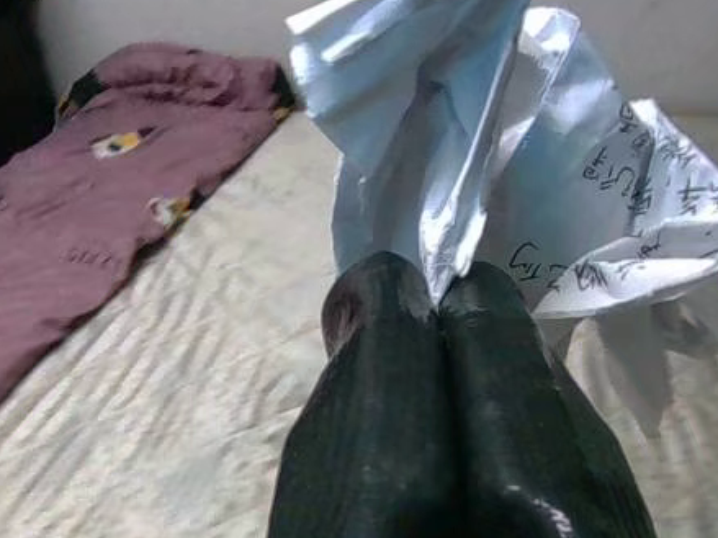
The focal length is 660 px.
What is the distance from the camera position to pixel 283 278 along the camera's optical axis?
2.756 feet

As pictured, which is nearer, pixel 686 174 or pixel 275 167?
pixel 686 174

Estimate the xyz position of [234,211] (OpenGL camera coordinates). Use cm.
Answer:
(-18.7, 8.6, -100.6)

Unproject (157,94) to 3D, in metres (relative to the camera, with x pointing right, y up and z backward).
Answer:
(-0.407, 0.353, -1.346)

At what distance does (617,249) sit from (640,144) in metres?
0.02

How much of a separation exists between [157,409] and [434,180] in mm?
611

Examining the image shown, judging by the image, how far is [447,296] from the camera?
8.8cm

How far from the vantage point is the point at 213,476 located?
0.58 m

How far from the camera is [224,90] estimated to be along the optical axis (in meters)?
1.29

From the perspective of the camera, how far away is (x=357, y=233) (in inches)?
4.51

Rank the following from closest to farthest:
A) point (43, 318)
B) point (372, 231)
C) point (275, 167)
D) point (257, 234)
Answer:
point (372, 231) < point (43, 318) < point (257, 234) < point (275, 167)

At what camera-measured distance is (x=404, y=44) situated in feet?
0.34

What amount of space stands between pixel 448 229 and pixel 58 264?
88.3cm

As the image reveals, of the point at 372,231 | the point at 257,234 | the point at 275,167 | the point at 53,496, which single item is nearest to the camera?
the point at 372,231

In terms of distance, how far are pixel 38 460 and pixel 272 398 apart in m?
0.22

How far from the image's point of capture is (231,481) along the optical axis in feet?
1.89

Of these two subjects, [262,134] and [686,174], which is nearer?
[686,174]

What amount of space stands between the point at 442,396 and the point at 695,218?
84 mm

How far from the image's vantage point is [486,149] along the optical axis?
10.4 cm

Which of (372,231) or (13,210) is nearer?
(372,231)

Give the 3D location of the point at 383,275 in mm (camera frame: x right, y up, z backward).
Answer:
(3, -1, -87)

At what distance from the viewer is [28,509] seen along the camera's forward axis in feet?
1.87

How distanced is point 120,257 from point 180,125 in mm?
450
